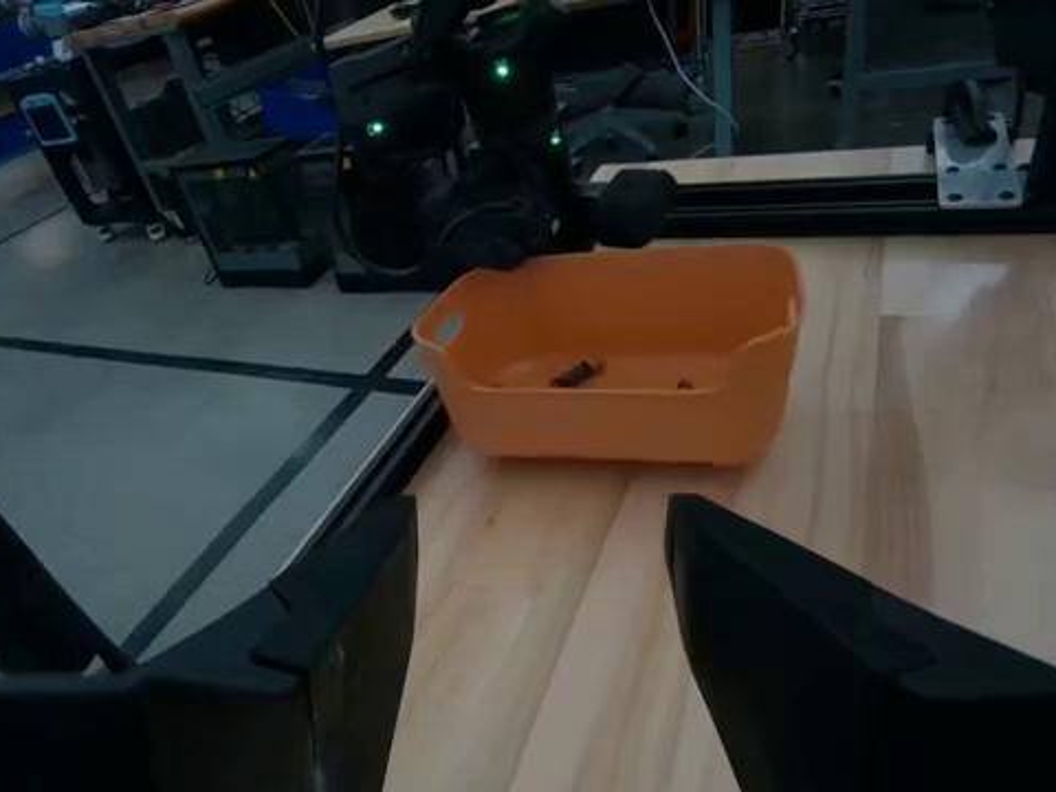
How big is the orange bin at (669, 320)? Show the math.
Real size: about 18.9 cm
Opposite edges: (425, 355), (793, 355)
Apparent size = 793 - 425 = 368 px
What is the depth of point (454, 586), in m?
0.367
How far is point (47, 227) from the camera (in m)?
4.478
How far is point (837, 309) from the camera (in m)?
0.483
